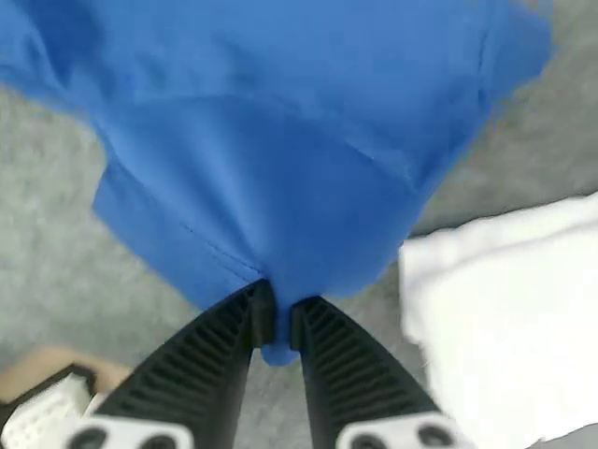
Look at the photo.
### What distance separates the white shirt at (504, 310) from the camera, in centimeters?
22.8 cm

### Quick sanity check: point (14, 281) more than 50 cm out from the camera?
no

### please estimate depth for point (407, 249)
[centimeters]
22.4 cm

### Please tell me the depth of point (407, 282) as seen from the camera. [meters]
0.227 m

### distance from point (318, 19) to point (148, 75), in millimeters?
78 mm

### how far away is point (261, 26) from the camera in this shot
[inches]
7.1 in

